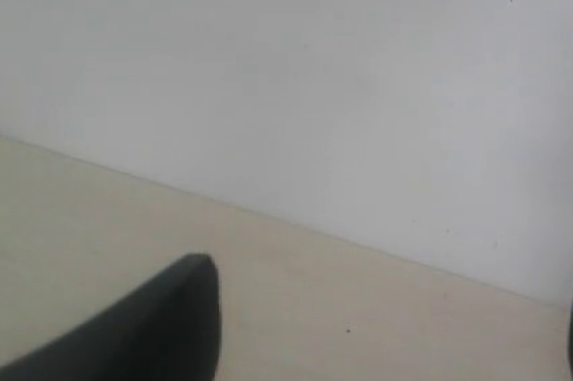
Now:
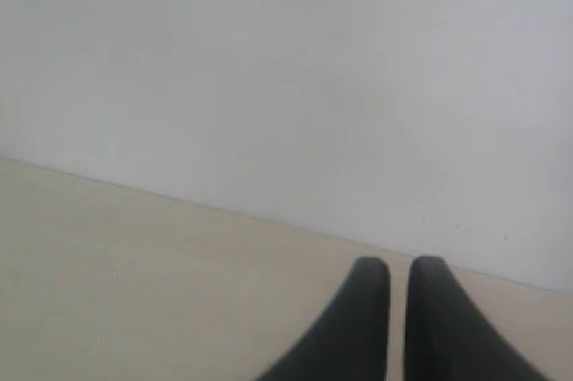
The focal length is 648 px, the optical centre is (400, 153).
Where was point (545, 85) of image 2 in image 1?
[544, 96]
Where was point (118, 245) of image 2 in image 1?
[108, 230]
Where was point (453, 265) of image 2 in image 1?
[444, 269]
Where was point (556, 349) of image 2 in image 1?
[539, 358]
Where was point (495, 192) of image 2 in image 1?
[488, 199]
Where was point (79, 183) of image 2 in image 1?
[71, 165]
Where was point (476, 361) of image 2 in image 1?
on the gripper
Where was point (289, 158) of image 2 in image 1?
[285, 153]
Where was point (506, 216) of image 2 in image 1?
[497, 223]
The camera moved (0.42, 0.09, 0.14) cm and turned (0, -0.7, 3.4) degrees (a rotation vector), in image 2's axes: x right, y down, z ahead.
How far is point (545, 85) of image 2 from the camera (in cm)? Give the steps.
In image 1: (544, 96)
Lens distortion: small
Without the rotation = (544, 96) rotated by (0, 0.7, -3.4) degrees = (549, 87)
Shift in x = 549 - 545 = 4 px, too small to triangulate
Depth: about 64.9 cm
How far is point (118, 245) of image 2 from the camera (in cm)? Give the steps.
In image 1: (108, 230)
Lens distortion: small
Without the rotation = (108, 230) rotated by (0, 0.7, -3.4) degrees = (123, 246)
Shift in x = 123 - 118 = 5 px, too small to triangulate
Depth: about 59.0 cm
